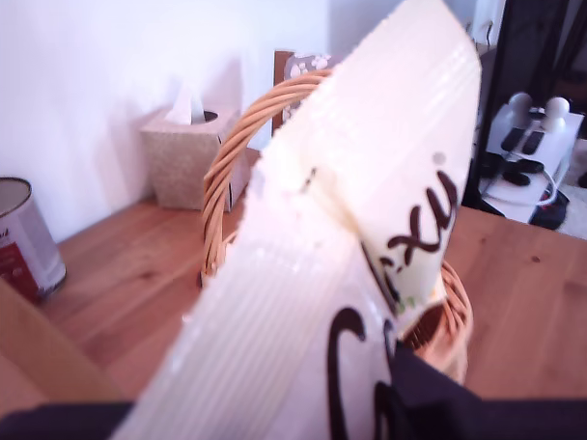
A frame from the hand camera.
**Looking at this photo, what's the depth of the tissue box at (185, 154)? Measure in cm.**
59.4 cm.

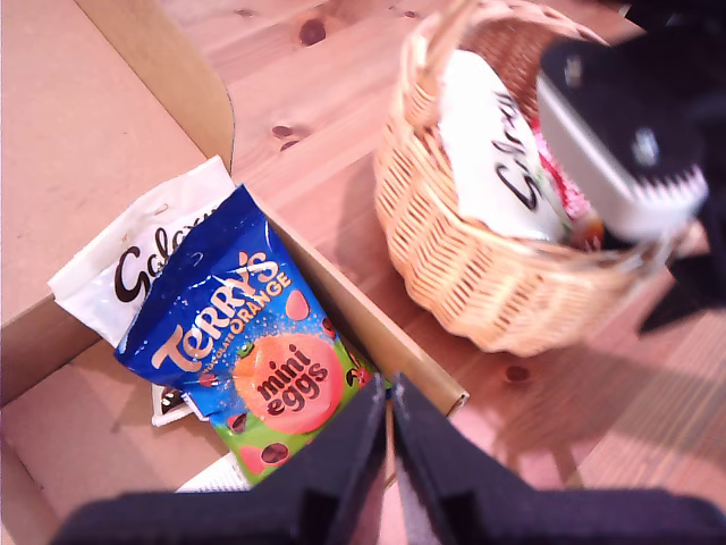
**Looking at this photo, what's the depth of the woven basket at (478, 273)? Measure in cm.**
28.0 cm.

